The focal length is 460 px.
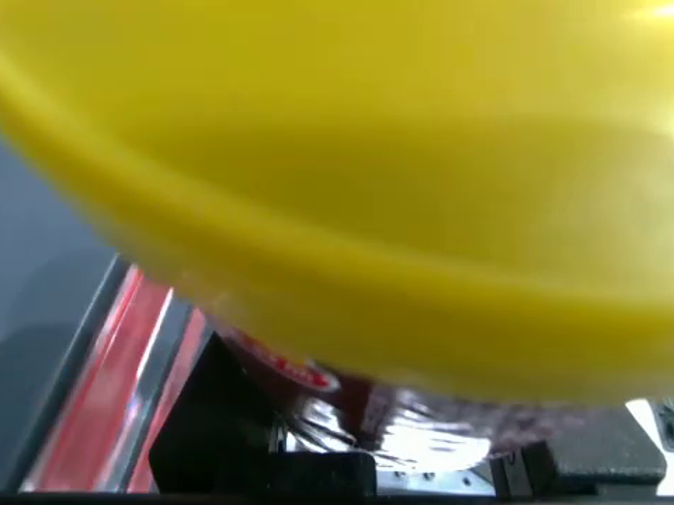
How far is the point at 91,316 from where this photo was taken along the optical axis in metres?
0.243

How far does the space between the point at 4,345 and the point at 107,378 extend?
49mm

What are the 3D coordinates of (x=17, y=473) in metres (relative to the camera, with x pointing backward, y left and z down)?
(-0.195, 0.138, 0.096)

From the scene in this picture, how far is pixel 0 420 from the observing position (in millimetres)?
201

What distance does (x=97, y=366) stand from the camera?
0.234m

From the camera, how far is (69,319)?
237 millimetres

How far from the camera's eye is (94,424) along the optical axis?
8.70 inches

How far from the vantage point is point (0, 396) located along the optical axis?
20.6cm

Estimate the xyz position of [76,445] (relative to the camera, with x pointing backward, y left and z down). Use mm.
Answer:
(-213, 123, 91)

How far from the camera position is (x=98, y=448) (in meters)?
0.217

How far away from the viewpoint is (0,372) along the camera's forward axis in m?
0.211

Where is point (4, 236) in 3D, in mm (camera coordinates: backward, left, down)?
(-244, 178, -9)

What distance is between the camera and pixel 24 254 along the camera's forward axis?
9.58 inches
